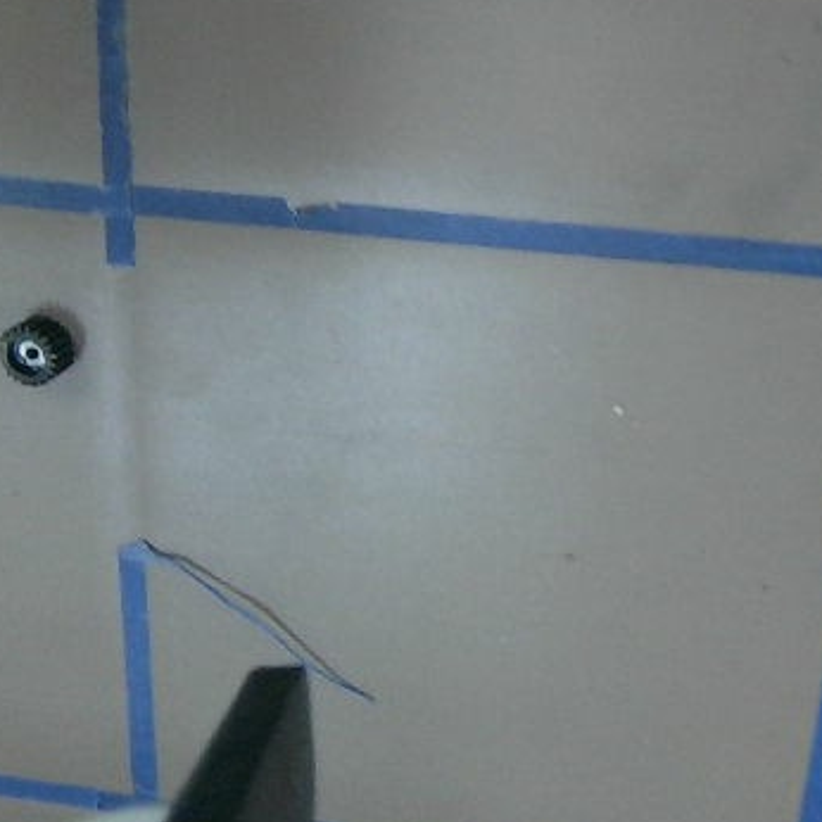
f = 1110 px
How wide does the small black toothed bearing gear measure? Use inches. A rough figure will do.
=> 1 inch
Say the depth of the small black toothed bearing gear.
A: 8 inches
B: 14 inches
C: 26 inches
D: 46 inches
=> B: 14 inches
